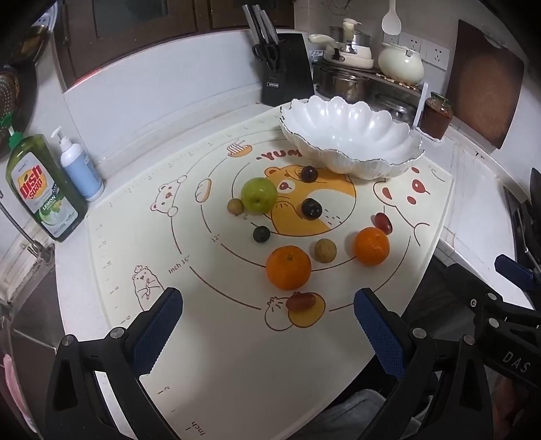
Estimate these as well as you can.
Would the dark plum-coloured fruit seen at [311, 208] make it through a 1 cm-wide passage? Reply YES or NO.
NO.
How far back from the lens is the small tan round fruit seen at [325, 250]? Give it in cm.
Around 22.6 cm.
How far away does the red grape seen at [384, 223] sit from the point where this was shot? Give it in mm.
The depth is 254 mm.
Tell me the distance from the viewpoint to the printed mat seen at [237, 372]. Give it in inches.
That's 6.7 in.
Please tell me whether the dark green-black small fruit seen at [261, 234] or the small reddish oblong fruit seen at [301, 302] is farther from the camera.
It would be the dark green-black small fruit.
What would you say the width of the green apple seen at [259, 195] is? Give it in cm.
4.9 cm or so.
